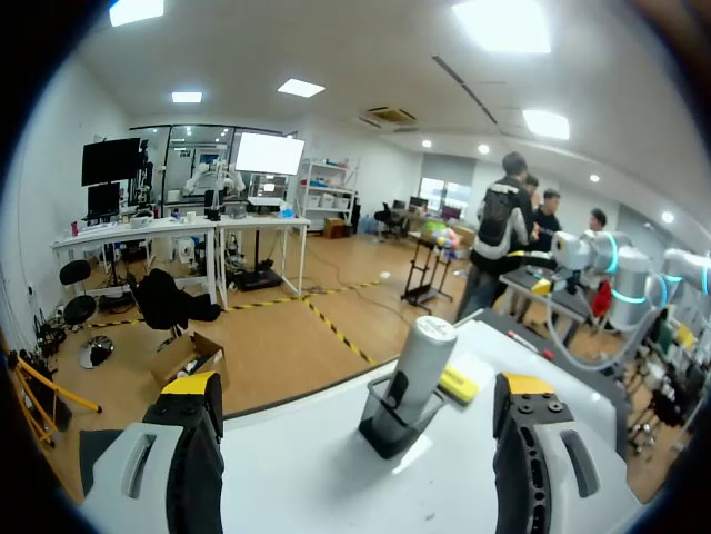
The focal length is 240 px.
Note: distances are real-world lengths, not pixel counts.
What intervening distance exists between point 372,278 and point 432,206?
3.125 m

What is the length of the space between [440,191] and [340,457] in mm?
5524

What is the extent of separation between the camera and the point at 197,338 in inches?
41.85

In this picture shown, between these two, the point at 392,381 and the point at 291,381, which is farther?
the point at 291,381

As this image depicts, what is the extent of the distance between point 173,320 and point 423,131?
15.611 ft

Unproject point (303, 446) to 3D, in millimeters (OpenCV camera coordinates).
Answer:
(-76, 227, 245)

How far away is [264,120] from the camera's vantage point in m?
4.169

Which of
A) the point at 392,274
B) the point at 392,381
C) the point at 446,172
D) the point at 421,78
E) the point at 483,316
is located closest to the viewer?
the point at 392,381

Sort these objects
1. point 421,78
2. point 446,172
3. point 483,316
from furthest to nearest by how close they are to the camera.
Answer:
point 446,172 > point 421,78 > point 483,316

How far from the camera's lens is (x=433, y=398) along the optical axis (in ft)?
0.818

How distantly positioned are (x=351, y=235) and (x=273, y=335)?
379.1 centimetres

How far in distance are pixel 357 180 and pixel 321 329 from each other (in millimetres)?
4033

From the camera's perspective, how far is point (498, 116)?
232.4cm

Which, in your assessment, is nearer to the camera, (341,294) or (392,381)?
(392,381)

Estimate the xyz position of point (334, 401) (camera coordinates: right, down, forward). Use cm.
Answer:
(-4.1, 19.9, 33.3)

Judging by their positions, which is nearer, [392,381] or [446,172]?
[392,381]

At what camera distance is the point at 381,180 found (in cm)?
519.6

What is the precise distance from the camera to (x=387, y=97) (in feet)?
8.992

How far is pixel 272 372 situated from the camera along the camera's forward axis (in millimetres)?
1281

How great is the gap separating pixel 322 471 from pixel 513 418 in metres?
0.272

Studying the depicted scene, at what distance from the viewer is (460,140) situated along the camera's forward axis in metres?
3.705

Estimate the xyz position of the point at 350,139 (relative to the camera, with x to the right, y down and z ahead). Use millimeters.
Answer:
(-229, -2933, 4499)

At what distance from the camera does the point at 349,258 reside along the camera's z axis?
359.8 centimetres
